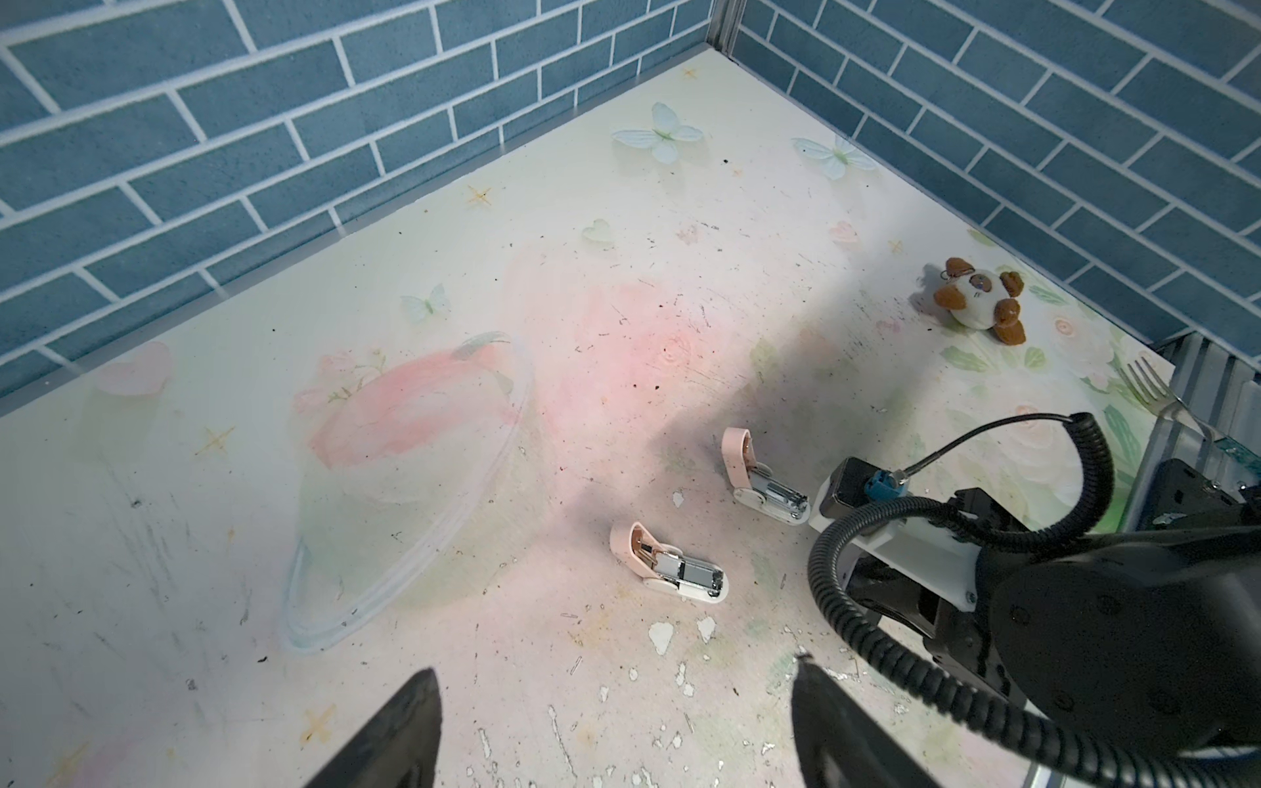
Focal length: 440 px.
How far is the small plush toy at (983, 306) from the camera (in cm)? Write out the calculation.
Real size ≈ 6.0 cm
Edge pixels: (975, 328), (996, 274)
Size in the image = √((996 - 975)² + (328 - 274)²) = 58 px
Depth = focal length · real size / size in the image = 440 · 6.0 / 58 = 45.5 cm
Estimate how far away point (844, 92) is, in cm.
64.0
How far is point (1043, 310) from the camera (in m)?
0.519
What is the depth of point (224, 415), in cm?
35.7
